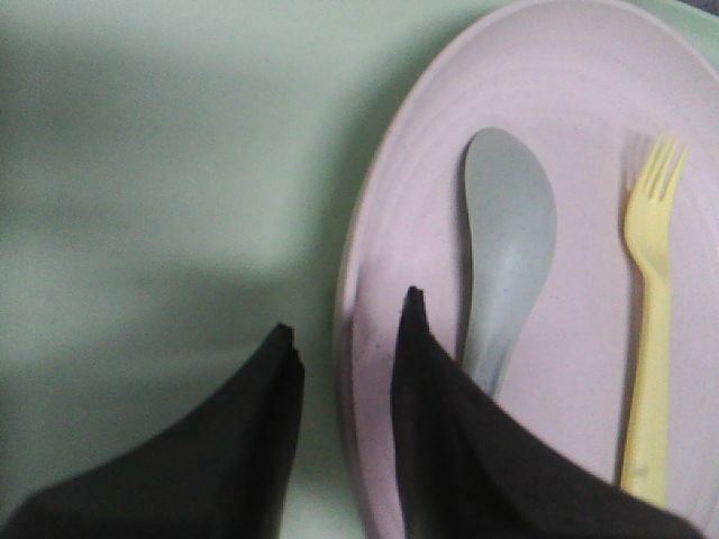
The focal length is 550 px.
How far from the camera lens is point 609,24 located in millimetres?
186

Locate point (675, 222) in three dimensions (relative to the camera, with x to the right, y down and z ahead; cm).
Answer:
(13.3, -0.9, 23.5)

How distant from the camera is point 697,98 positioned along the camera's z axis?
8.55 inches

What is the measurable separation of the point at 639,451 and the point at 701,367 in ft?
0.206

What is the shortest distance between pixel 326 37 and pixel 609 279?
0.455 ft

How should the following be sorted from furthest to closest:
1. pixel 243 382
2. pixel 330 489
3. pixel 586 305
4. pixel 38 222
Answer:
pixel 586 305, pixel 330 489, pixel 38 222, pixel 243 382

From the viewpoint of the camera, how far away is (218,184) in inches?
5.43

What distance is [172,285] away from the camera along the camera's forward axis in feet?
0.427

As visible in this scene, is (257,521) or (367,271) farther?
(367,271)

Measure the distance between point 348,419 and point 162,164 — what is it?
0.074m

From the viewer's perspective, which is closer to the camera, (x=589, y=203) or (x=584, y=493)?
(x=584, y=493)

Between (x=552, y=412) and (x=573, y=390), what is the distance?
0.013m

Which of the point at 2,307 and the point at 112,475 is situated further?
the point at 2,307

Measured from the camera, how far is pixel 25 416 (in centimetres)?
11.3

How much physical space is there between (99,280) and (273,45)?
0.075m

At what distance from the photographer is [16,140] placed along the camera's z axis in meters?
0.116

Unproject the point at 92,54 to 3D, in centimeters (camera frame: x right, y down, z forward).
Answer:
(-6.1, -4.3, 12.6)

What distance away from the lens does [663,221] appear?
21.9 centimetres

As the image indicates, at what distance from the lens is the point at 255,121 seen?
0.474ft

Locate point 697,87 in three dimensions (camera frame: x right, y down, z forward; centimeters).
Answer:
(13.0, -6.1, 21.4)

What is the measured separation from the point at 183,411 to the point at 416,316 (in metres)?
0.059

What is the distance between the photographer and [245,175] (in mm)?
142

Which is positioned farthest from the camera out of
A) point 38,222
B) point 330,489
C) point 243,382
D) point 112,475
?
point 330,489
